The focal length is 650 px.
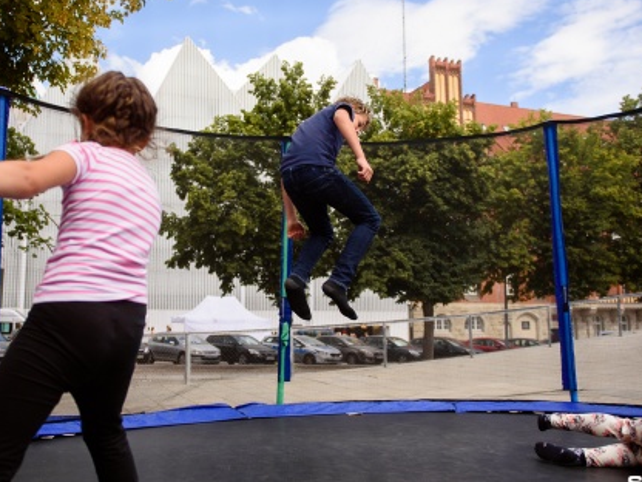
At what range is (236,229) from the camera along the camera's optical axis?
4304 millimetres

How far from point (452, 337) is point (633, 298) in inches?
112

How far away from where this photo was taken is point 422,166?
15.1 feet

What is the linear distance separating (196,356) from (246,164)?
1.60 meters

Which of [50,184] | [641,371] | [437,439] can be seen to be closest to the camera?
[50,184]

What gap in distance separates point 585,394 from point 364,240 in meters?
3.55

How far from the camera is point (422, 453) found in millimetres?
2536

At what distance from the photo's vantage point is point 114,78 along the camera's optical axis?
4.37ft

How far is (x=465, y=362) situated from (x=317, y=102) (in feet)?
28.1

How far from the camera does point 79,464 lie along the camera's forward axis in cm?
234

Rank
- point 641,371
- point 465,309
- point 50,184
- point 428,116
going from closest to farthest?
point 50,184, point 465,309, point 641,371, point 428,116

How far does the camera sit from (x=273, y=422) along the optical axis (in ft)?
10.9

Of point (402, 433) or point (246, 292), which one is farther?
point (246, 292)

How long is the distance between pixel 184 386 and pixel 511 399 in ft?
7.43

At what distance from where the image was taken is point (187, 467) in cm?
228

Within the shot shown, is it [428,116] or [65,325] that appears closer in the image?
[65,325]

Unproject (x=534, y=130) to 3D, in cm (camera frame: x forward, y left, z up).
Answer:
(433, -138, 72)

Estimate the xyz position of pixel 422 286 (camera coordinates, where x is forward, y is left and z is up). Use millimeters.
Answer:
(4835, -735, -333)

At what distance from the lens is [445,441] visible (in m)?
2.80

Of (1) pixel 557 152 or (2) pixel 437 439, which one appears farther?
(1) pixel 557 152

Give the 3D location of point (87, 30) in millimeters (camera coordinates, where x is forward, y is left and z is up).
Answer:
(5411, 2009, 1813)

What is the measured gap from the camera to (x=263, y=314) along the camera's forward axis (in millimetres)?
4646

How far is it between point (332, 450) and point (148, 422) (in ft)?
3.70
